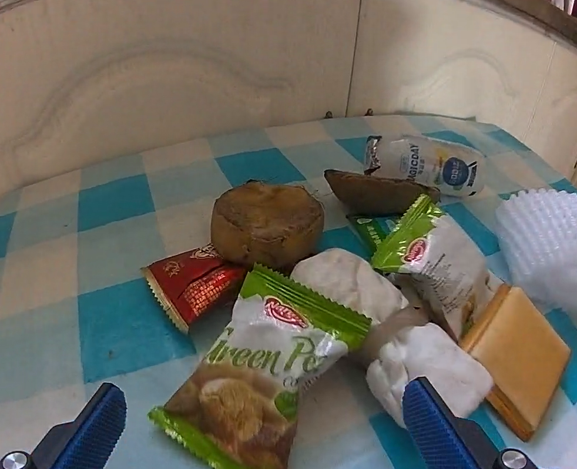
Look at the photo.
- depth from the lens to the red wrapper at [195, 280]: 0.164 m
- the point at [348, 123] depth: 0.358 m
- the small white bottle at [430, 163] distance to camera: 0.246 m
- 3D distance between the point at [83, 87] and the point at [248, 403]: 0.265 m
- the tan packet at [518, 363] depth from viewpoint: 0.138 m
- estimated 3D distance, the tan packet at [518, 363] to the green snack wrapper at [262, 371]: 0.121 m
